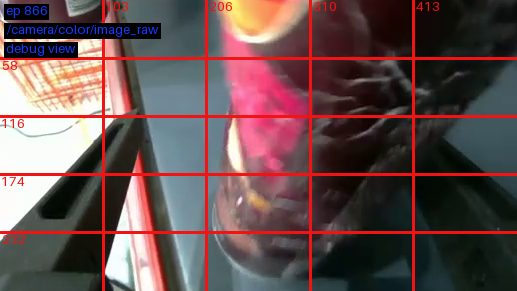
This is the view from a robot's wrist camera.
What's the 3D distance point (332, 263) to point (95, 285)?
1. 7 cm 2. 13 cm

2.

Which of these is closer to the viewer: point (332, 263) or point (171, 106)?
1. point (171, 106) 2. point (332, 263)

2.

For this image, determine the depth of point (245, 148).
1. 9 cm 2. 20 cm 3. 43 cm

1.

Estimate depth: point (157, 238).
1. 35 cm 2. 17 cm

2.

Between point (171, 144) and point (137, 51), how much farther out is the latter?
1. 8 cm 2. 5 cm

2.

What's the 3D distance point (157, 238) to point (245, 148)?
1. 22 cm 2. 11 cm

2.

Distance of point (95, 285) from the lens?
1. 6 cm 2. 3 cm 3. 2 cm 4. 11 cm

1.

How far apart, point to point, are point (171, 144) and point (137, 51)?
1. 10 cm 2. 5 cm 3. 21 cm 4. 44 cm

1.

